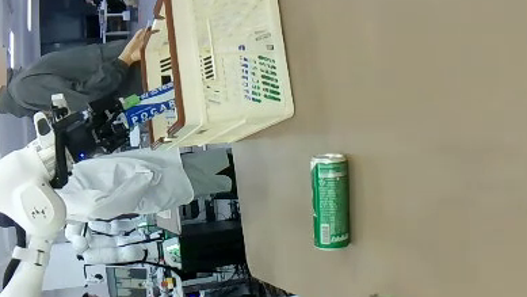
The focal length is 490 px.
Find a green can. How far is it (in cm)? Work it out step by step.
Location: (332, 200)
Edges: (329, 153), (332, 250)
Apparent span = √((332 − 329)² + (250 − 153)²) = 97 px
True span ≈ 13.5 cm
Depth = focal length × true span ÷ apparent span = 490 × 13.5 ÷ 97 = 68.2 cm
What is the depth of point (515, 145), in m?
0.391
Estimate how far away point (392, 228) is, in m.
0.600
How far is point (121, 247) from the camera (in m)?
3.294
